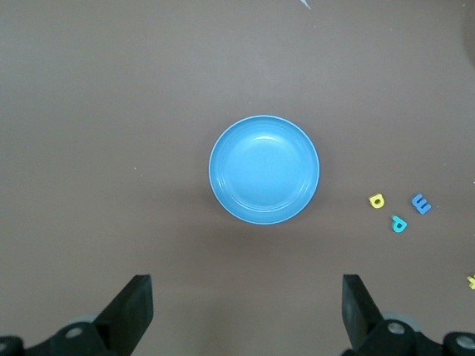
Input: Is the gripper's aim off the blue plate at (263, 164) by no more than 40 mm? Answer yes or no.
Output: Yes
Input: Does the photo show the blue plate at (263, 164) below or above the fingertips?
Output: Above
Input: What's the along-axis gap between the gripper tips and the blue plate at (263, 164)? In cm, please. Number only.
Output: 44
